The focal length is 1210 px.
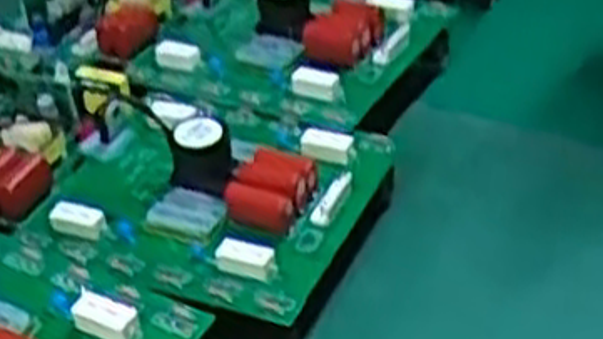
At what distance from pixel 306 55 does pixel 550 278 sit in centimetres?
16.2

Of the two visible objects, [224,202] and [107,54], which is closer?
[224,202]

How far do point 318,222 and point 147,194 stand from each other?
0.079m

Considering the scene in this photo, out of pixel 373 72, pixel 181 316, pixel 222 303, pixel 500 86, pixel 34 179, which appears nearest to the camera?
pixel 181 316

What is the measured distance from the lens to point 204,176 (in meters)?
0.505

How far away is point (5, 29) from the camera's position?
63.5cm

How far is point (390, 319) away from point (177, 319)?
0.126m

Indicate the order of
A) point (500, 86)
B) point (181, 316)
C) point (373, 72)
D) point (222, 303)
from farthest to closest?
point (500, 86) → point (373, 72) → point (222, 303) → point (181, 316)

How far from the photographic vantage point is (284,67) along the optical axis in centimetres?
57.2

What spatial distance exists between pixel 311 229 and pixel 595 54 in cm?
21.0

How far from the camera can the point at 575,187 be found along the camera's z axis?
561 mm

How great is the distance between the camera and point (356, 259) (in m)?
0.510

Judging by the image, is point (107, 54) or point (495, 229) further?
point (107, 54)

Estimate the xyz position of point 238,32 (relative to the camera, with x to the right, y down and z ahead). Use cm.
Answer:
(-3.3, -7.0, 62.1)

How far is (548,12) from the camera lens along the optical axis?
59.4 cm

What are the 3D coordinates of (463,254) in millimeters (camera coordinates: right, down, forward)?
(71, 37, 525)

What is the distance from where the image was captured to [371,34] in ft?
1.915

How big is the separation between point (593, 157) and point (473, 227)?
83 mm

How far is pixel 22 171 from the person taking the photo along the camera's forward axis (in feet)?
1.665

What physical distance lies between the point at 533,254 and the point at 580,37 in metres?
0.139

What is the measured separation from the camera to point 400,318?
49.9cm

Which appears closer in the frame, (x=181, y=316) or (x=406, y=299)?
(x=181, y=316)

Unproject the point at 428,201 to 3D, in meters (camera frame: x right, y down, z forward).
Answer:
(0.058, 0.014, 0.548)
